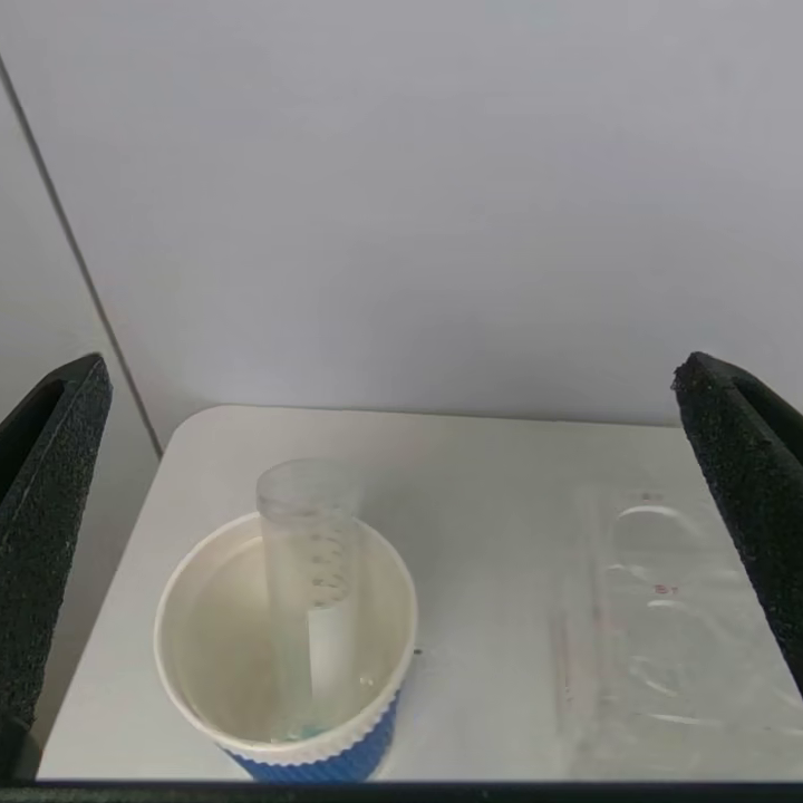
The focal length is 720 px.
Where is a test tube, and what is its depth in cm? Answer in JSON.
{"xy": [310, 489], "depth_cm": 38.0}
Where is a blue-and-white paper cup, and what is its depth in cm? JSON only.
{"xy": [211, 622], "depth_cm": 23.8}
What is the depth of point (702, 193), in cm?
28.2
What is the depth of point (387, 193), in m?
0.30
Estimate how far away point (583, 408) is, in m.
0.38
